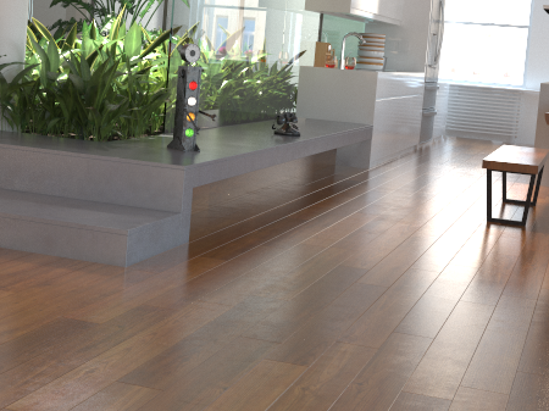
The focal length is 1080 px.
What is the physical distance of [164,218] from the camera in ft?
15.7

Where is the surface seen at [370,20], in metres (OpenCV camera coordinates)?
(0.98, -1.91, 11.09)

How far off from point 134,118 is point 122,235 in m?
1.59

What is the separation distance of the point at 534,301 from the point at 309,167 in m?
3.99

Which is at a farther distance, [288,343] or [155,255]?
[155,255]

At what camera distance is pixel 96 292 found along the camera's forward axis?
3.97m

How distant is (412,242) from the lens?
18.6ft

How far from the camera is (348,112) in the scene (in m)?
9.12

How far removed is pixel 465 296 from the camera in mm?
4479

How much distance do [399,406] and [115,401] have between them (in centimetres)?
77

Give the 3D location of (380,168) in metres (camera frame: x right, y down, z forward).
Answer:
(0.89, -0.31, 9.19)

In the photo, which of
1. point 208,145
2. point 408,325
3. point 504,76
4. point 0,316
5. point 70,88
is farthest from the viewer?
point 504,76

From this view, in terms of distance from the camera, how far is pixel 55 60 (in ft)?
19.8

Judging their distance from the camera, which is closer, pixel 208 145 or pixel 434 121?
pixel 208 145

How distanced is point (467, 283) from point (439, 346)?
113 cm

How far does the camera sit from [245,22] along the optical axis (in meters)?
7.70

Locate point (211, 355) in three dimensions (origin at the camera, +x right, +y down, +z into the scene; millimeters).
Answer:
(-192, 453, 3314)

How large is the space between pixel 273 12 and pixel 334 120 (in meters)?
1.25

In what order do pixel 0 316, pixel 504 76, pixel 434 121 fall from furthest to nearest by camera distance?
pixel 504 76 → pixel 434 121 → pixel 0 316

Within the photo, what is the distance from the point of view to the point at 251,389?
303 cm

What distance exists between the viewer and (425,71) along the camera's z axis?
11.4m

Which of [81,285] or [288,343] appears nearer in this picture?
[288,343]

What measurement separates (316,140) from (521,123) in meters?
7.05
